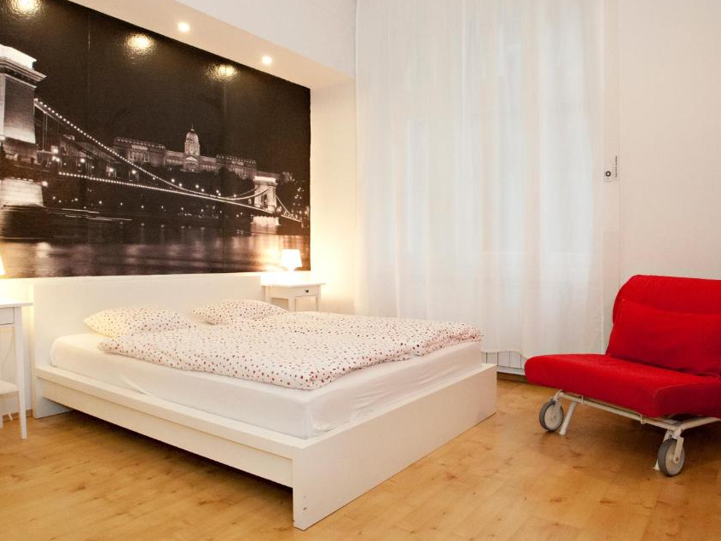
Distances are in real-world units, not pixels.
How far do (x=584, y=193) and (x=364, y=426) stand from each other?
7.93 feet

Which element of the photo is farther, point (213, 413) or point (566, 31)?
point (566, 31)

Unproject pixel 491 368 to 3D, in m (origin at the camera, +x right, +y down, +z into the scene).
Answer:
(0.75, 0.56, 3.13)

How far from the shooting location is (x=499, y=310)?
4.07 m

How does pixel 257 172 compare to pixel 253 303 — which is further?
pixel 257 172

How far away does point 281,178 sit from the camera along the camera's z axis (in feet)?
16.3

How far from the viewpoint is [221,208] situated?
4424 millimetres

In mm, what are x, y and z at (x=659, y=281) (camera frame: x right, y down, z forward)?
(1710, 61, 3081)

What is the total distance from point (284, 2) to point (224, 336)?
273 centimetres

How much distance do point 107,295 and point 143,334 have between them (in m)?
0.71

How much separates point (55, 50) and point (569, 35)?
331 centimetres

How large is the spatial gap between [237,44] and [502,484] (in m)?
3.53

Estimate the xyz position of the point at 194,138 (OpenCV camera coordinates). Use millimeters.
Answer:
(-1252, -999, 4236)

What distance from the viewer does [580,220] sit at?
146 inches

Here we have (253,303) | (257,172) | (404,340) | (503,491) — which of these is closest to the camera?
(503,491)

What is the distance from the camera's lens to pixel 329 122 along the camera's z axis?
515 cm

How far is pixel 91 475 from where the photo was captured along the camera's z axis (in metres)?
2.42

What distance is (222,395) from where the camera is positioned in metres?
2.26

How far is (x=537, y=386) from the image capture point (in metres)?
3.88

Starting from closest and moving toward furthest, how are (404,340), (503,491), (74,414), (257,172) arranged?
(503,491), (404,340), (74,414), (257,172)

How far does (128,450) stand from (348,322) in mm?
1378

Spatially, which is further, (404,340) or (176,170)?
(176,170)

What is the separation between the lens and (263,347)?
2.62 meters
